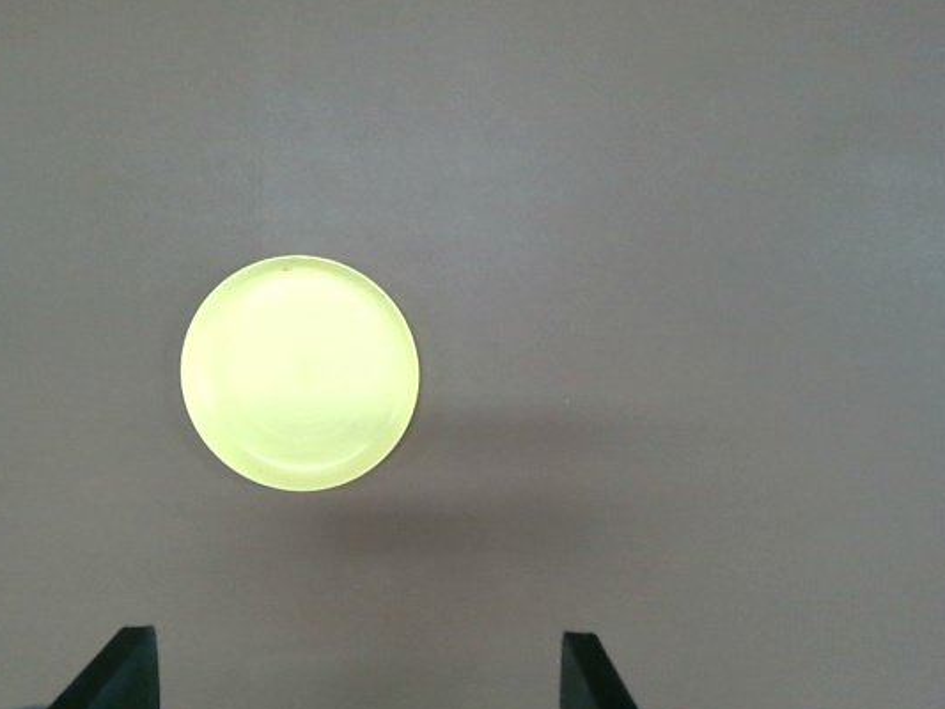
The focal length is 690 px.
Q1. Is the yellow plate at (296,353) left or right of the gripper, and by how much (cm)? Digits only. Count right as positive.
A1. -7.6

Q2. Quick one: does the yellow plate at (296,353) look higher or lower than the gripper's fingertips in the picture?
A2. higher

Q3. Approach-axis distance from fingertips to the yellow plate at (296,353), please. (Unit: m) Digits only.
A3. 0.396

